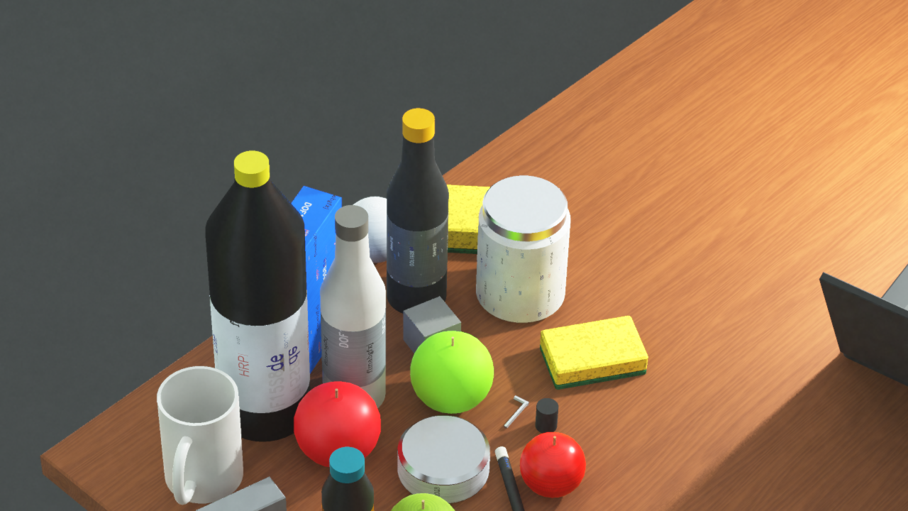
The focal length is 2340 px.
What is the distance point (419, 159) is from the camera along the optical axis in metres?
2.198

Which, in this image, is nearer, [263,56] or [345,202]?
[345,202]

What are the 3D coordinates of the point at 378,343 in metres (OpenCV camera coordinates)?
(-0.070, 0.081, 2.171)

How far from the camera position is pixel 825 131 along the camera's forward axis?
2.536 m

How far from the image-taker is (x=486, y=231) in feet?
7.399

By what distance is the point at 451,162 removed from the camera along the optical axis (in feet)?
12.112

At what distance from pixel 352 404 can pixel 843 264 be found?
0.564 meters

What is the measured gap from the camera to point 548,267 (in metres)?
2.267

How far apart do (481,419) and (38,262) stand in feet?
4.754

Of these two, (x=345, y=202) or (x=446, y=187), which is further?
(x=345, y=202)

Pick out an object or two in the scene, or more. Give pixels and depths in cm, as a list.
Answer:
- jar (522, 249): 224.0 cm
- can (443, 458): 214.1 cm

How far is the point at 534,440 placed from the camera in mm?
2139

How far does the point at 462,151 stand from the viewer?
371.2 centimetres

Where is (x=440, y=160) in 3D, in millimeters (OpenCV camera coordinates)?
(-22, -149, 3695)

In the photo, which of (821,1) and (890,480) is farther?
(821,1)

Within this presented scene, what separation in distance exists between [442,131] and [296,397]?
160.9 cm

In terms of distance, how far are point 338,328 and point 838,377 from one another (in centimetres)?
49.8

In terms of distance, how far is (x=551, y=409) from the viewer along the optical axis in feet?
7.206
